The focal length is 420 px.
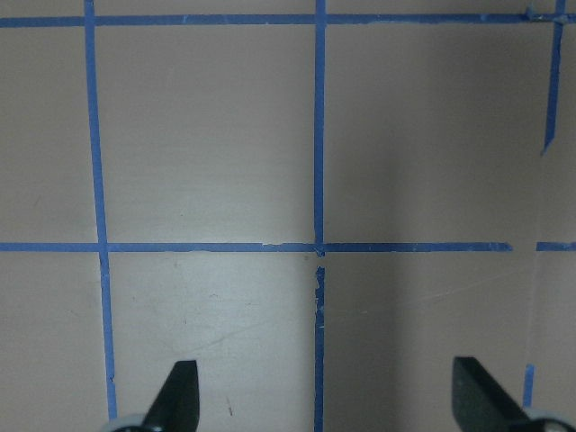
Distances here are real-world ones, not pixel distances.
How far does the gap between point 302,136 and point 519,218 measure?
249 millimetres

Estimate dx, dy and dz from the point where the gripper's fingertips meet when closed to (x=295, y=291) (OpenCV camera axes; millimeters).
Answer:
(-7, 24, 304)

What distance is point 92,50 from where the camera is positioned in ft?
1.422

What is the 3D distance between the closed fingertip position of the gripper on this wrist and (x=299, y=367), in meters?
0.335

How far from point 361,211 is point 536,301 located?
0.719 feet

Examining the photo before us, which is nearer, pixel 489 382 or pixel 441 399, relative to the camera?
pixel 489 382

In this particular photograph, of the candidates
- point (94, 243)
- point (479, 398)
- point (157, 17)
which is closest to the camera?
point (479, 398)

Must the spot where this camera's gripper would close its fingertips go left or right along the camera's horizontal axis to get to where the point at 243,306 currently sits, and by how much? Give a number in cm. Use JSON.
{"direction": "left", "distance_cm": 6.5}

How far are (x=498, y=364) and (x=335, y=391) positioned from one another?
7.35 inches

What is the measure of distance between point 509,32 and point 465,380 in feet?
1.356

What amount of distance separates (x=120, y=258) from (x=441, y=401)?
39.8 centimetres

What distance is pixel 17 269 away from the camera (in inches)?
18.35

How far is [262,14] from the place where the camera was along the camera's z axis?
42.6cm

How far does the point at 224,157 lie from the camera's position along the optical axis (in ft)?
1.464

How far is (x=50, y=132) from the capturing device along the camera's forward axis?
446 mm

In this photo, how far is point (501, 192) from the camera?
1.462ft

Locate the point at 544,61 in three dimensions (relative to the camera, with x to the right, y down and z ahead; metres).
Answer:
(0.262, -0.161, 0.428)

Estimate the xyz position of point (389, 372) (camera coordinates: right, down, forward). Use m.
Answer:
(0.112, 0.176, 0.475)

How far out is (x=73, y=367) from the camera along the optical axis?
48.0 cm

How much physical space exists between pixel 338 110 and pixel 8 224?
1.254 feet

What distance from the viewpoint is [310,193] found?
1.476 feet

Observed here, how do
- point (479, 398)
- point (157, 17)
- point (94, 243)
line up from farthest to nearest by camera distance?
point (94, 243) → point (157, 17) → point (479, 398)

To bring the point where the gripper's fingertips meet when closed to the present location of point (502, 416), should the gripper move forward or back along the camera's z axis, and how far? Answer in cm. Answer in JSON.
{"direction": "back", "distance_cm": 5.0}

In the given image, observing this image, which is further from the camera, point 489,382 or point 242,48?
point 242,48

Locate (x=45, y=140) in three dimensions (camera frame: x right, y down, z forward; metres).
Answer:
(-0.263, -0.082, 0.447)

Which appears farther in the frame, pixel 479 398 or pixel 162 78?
pixel 162 78

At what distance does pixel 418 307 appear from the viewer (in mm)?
464
